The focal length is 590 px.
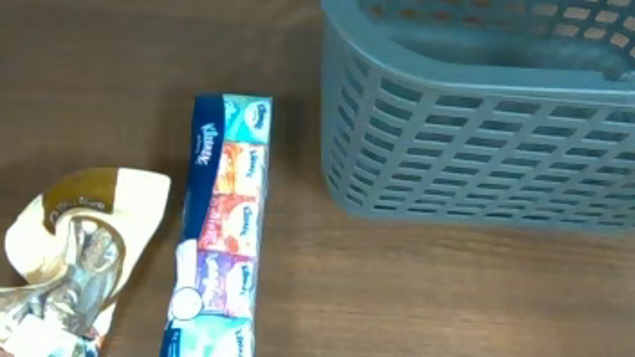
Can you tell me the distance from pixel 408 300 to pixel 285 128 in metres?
0.21

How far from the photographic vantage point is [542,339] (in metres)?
0.55

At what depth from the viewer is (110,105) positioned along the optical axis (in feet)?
1.95

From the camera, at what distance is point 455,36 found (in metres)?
0.67

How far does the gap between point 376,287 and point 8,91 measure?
41.7 centimetres

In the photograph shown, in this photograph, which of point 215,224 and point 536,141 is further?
point 215,224

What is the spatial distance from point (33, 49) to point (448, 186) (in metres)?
0.45

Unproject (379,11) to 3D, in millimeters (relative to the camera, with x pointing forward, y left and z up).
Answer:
(647, -66, 178)

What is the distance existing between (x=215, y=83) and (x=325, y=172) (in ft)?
0.53

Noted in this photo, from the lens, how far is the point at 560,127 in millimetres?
380

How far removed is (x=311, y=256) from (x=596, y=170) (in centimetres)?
25.1

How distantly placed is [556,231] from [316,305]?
26.1 cm

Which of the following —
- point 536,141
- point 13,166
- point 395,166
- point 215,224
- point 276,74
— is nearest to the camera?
point 536,141

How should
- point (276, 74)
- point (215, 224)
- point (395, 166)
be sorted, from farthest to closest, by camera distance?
point (276, 74) > point (215, 224) > point (395, 166)

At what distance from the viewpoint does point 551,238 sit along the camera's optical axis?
23.50 inches

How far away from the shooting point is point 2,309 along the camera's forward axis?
43.7 centimetres

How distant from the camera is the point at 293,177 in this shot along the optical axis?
58.6 cm

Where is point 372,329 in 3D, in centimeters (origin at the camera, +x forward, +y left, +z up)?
(52.6, -4.9, -13.7)

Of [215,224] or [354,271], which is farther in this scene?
[354,271]

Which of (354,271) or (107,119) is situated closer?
(354,271)

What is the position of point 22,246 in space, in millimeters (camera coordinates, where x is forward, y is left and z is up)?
(464, 241, -55)

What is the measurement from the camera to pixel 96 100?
1.957ft

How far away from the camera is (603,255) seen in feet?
1.96
